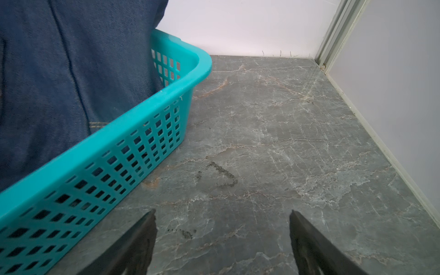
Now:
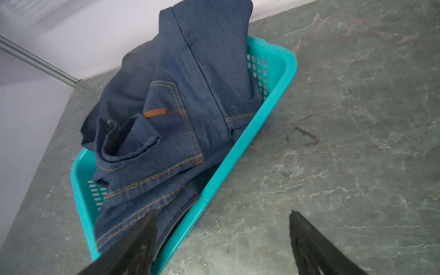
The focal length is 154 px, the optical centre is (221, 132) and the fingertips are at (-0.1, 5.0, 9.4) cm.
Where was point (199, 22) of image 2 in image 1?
out of view
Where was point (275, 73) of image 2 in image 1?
[187, 70]
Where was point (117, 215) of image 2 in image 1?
out of view
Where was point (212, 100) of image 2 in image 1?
[70, 84]
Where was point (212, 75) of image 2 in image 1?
[83, 46]
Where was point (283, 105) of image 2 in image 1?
[201, 135]
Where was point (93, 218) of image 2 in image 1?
out of view
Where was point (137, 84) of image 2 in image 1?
out of view
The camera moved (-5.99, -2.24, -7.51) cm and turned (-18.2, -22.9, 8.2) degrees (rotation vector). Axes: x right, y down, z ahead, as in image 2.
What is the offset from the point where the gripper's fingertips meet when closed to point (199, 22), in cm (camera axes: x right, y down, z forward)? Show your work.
In image 1: out of view, so can't triangulate
Depth by eye ~ 19.6 cm
Right of the camera ~ -2.8 cm
Down from the camera ~ -13.2 cm
Offset = (right, down, depth) - fingertips = (-2.8, -13.2, 19.6) - (-0.1, 5.0, 9.4) = (-2.7, -18.2, 10.2) cm
Between the fingers? no
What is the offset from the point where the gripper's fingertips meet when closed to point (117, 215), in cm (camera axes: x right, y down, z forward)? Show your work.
In image 1: out of view, so can't triangulate
Depth by eye ~ 16.6 cm
Right of the camera ~ -11.2 cm
Down from the camera ~ 8.4 cm
Offset = (right, down, depth) - fingertips = (-11.2, 8.4, 16.6) - (-0.1, 5.0, 9.4) = (-11.1, 3.4, 7.2) cm
Between the fingers? no
